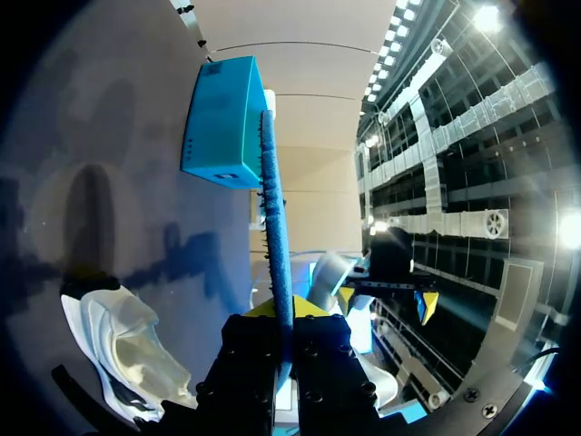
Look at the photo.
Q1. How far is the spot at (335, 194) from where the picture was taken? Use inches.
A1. 98.7 in

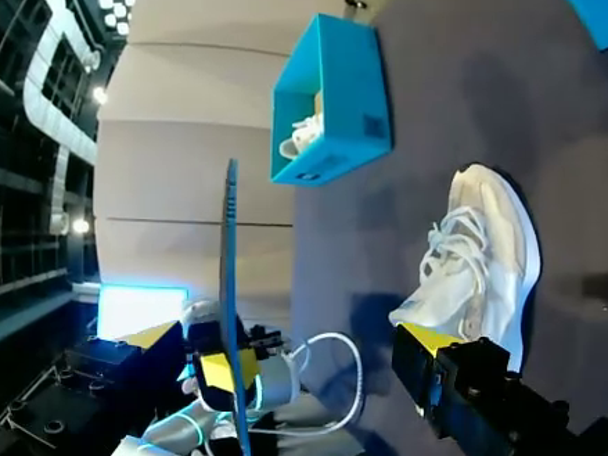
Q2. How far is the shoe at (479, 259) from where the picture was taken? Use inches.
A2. 9.5 in

